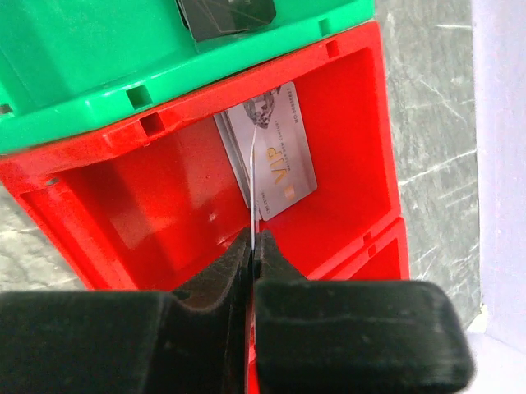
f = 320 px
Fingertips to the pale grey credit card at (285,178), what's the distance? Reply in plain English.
Close to 9.2 cm.
